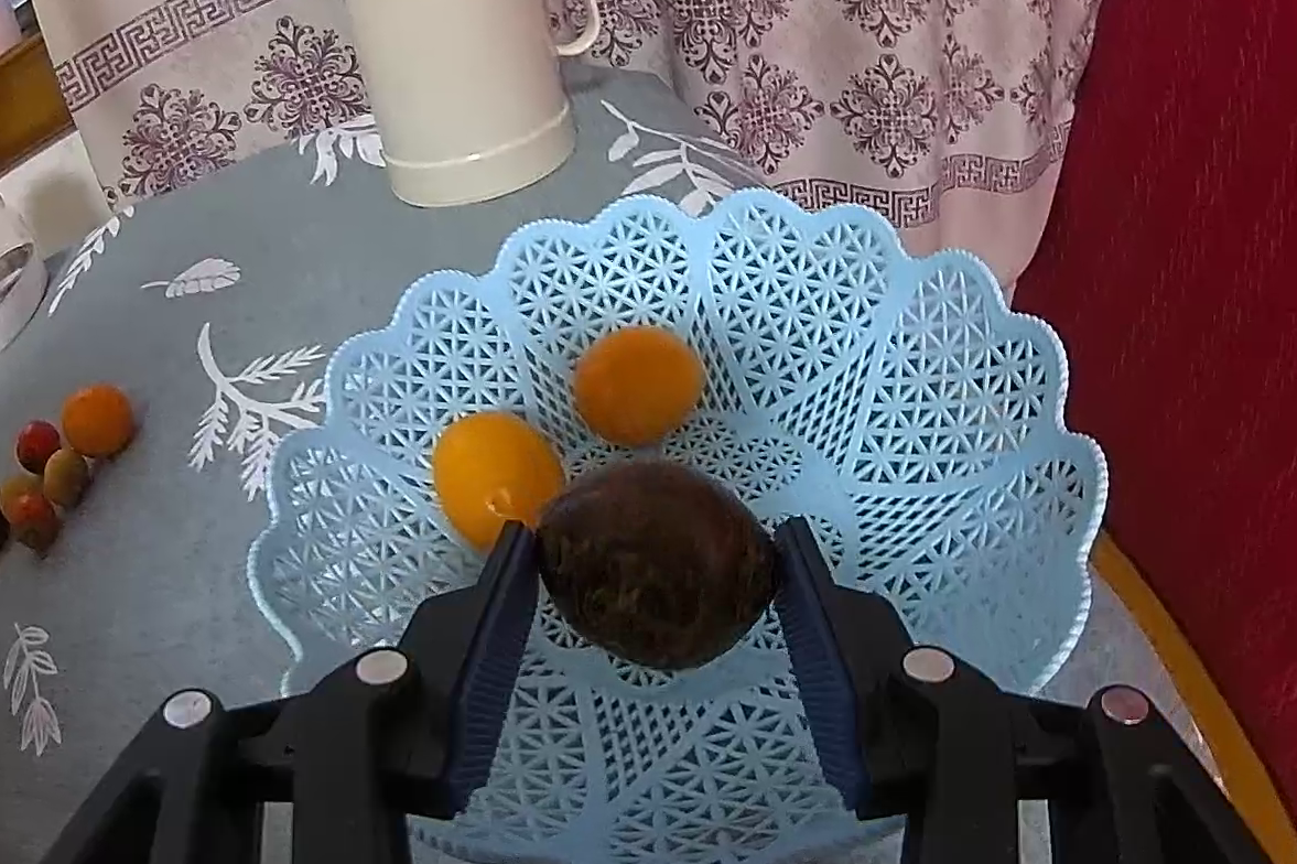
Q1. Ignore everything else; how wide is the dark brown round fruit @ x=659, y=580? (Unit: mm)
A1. 40 millimetres

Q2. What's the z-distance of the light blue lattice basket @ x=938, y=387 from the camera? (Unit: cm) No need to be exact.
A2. 19 centimetres

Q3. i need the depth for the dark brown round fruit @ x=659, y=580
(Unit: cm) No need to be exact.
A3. 10 centimetres

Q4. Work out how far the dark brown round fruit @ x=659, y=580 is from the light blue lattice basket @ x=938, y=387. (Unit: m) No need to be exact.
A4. 0.13 metres

